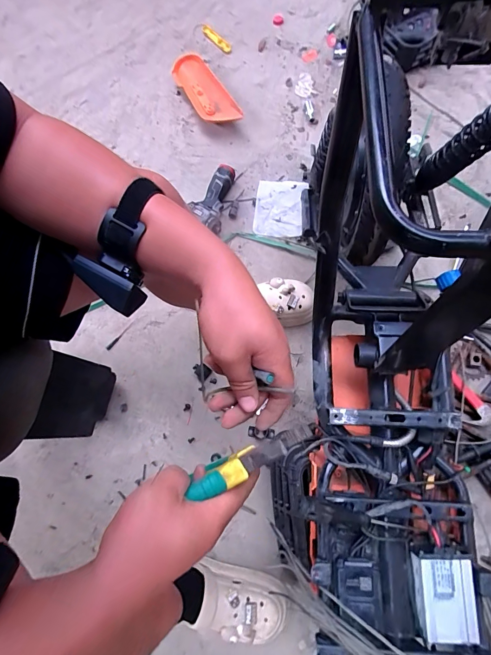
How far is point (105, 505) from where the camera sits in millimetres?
788

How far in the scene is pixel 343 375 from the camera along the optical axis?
24.77 inches

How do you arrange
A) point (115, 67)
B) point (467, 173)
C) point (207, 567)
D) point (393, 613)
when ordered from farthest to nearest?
point (115, 67)
point (467, 173)
point (207, 567)
point (393, 613)

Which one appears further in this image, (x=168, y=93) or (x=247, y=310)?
(x=168, y=93)

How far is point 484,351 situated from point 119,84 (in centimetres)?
131.4

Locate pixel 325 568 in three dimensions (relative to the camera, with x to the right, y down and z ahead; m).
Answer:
(0.107, 0.323, 0.466)

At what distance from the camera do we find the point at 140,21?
1.148 m

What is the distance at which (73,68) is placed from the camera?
1159mm

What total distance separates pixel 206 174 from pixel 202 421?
696 mm

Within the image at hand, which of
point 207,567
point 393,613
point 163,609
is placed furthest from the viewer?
point 207,567

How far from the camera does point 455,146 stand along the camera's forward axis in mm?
504

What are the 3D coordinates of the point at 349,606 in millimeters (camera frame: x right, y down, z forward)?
(136, 366, 455)

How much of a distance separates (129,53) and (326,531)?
55.44 inches

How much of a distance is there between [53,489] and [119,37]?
136.4 cm

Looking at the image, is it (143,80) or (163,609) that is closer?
(163,609)

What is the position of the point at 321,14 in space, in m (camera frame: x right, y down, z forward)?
(0.232, -0.949, 1.054)

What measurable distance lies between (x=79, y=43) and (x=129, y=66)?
0.807 feet

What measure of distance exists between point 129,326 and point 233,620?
668 mm

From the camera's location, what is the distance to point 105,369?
785mm

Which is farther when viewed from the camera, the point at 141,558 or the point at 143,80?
the point at 143,80

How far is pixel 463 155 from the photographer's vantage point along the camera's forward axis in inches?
19.79

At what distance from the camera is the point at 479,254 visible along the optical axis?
23.7 centimetres

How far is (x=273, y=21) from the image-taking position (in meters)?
1.066
